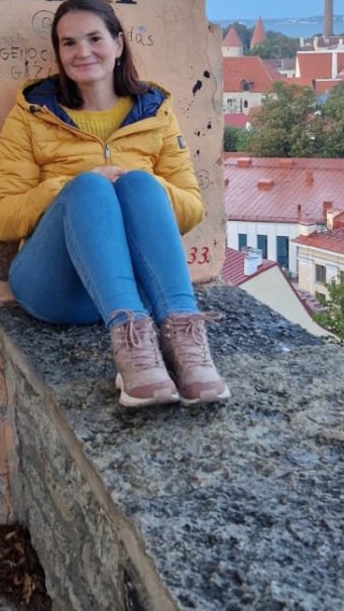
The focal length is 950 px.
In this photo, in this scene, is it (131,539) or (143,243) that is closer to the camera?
(131,539)

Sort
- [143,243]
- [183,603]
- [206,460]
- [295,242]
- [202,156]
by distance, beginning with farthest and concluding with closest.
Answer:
[295,242], [202,156], [143,243], [206,460], [183,603]

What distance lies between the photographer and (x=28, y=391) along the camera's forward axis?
1.79 metres

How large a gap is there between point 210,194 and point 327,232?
17454 mm

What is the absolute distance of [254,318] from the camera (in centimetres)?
192

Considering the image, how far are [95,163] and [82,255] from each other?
12.4 inches

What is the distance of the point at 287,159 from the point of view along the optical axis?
2648 cm

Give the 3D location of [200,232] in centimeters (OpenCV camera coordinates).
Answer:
(6, -17, 215)

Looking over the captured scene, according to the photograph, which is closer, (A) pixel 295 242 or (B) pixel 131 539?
(B) pixel 131 539

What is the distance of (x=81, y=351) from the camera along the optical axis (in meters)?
1.73

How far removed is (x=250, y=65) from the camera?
158 ft

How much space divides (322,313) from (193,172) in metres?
10.4

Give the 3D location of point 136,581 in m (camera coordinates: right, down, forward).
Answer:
(-0.04, 0.32, 1.16)

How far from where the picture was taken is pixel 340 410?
1.45m

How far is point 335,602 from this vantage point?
3.26 ft

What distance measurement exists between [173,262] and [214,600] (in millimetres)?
708

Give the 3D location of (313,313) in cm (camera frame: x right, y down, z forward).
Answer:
(190, 8, 1286)

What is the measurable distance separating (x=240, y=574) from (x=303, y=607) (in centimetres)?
8

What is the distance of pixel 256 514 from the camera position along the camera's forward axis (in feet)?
3.81

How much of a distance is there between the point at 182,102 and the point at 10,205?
502 millimetres

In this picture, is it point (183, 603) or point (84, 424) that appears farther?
point (84, 424)

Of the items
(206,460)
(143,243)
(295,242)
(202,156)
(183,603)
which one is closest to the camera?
(183,603)

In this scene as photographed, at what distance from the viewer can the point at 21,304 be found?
192 cm
